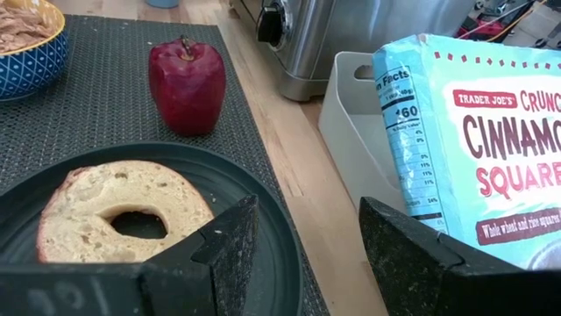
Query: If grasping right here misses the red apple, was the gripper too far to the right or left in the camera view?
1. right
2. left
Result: 1
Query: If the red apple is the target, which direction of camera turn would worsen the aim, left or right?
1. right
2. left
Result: 1
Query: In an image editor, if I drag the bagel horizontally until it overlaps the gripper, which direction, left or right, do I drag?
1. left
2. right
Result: 2
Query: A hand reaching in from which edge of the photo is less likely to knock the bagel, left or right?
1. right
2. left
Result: 1
